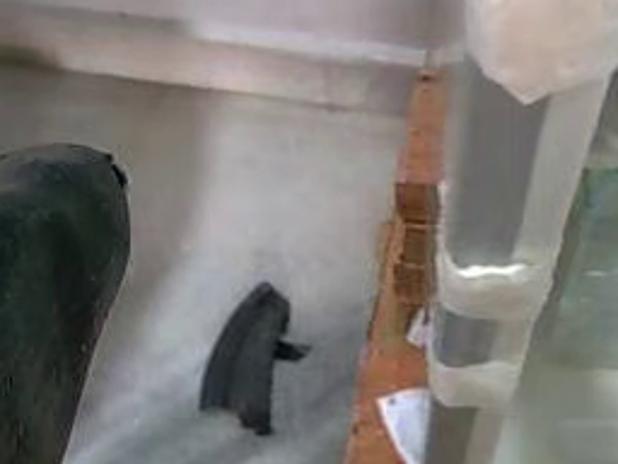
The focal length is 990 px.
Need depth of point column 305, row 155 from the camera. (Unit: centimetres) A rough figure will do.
93cm.
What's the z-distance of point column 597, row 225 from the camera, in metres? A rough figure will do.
0.41m.
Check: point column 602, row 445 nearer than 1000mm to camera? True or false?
True.
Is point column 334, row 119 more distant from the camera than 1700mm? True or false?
False.
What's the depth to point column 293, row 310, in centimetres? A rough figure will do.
87cm.
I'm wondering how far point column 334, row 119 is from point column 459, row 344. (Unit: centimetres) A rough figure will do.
65cm.
